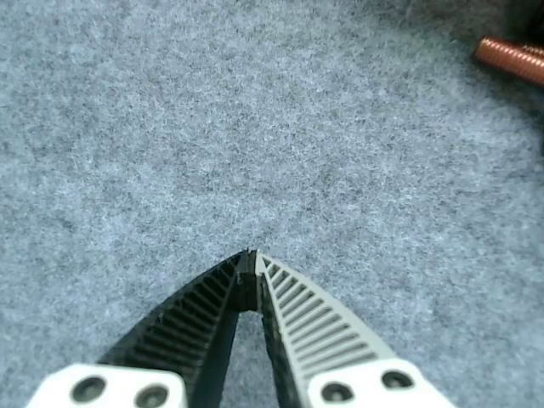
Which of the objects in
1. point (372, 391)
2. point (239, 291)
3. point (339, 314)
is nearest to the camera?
point (372, 391)

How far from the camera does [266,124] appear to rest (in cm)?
12.8

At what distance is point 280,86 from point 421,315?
88 millimetres

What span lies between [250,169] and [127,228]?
4.5cm

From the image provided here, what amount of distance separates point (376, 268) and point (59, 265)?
10.6cm

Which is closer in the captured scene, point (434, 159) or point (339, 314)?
point (339, 314)

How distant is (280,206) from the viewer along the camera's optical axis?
0.419 feet

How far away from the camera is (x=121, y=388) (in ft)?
0.23

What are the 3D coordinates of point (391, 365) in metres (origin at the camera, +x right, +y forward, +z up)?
(0.024, 0.075, -0.032)

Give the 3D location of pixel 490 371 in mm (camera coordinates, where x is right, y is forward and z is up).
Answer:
(71, 123, -55)

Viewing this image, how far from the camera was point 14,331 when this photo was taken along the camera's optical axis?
12.9 cm

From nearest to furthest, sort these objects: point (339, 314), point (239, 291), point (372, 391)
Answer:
point (372, 391)
point (339, 314)
point (239, 291)

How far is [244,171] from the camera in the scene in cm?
12.9

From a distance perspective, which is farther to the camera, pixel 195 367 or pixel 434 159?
pixel 434 159

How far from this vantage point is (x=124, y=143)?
13.0 cm

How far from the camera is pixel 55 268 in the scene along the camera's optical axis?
0.425 ft

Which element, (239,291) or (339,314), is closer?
(339,314)

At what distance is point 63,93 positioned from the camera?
132mm

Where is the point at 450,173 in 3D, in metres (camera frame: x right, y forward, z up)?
(0.060, 0.126, 0.008)

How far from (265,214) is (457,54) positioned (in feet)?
0.27

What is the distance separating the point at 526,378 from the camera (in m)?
0.12

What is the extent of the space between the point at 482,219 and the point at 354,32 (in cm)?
7.4

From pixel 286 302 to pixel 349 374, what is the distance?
0.092 feet
